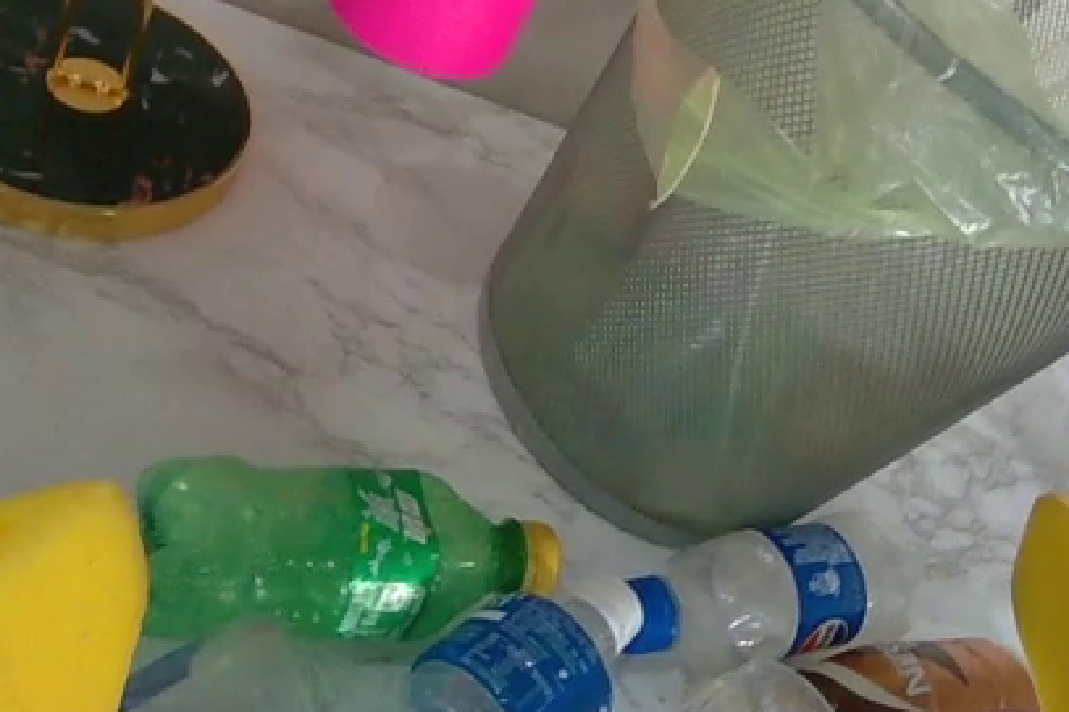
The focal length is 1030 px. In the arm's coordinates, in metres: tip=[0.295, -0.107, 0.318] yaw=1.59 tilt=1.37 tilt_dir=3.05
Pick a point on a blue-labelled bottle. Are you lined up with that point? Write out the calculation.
Blue-labelled bottle: at (521, 702)
Spot straight below the gripper: below the picture
Offset right in the picture: about 0.111 m
Offset up in the picture: about 0.091 m
Picture right, in the arm's axes = (cos(yaw), sin(yaw)) = (cos(1.59), sin(1.59)) = (-0.019, 1.000)
Picture up, in the arm's axes = (-sin(yaw), cos(yaw)) = (-1.000, -0.019)
Move = offset right * picture right + offset up * picture up = 0.111 * (-0.019, 1.000) + 0.091 * (-1.000, -0.019) = (-0.093, 0.109) m
Goal = tip + move = (0.295, -0.107) + (-0.093, 0.109) = (0.202, 0.002) m
Distance to move = sqrt((-0.093)^2 + 0.109^2) = 0.143 m
Lined up (within 0.02 m)? 0.143 >= 0.02, so no
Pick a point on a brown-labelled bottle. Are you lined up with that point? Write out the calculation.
Brown-labelled bottle: at (915, 679)
Spot straight below the gripper: below the picture
Offset right in the picture: about 0.299 m
Offset up in the picture: about 0.140 m
Picture right, in the arm's axes = (cos(yaw), sin(yaw)) = (cos(1.59), sin(1.59)) = (-0.019, 1.000)
Picture up, in the arm's axes = (-sin(yaw), cos(yaw)) = (-1.000, -0.019)
Move = offset right * picture right + offset up * picture up = 0.299 * (-0.019, 1.000) + 0.140 * (-1.000, -0.019) = (-0.146, 0.296) m
Goal = tip + move = (0.295, -0.107) + (-0.146, 0.296) = (0.149, 0.189) m
Distance to move = sqrt((-0.146)^2 + 0.296^2) = 0.330 m
Lined up (within 0.02 m)? 0.330 >= 0.02, so no
